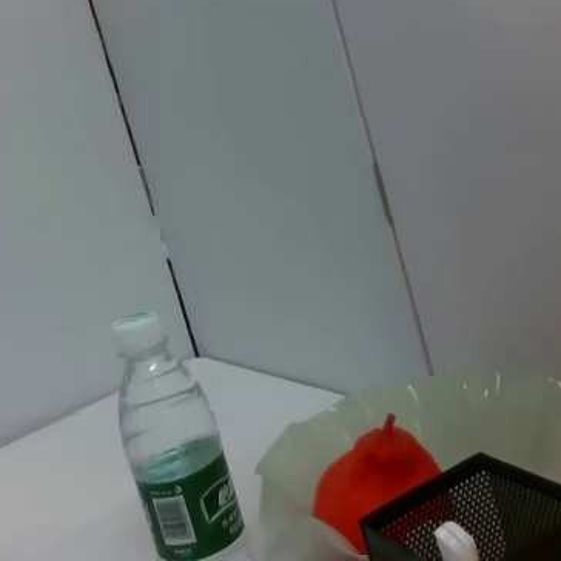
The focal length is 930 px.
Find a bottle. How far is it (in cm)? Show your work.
Location: (171, 470)
Edge pixels: (125, 451), (216, 426)
Span in the image = sqrt((216 - 125)**2 + (451 - 426)**2) = 94 px
Actual span ~ 5.9 cm
Distance = focal length * actual span / span in the image = 930 * 5.9 / 94 = 58.4 cm
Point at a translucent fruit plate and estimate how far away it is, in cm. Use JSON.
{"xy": [503, 413], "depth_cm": 64.1}
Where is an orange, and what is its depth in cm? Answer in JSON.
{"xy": [372, 477], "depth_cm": 56.0}
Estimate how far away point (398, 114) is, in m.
0.668
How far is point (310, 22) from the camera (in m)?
0.721
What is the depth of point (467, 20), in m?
0.588
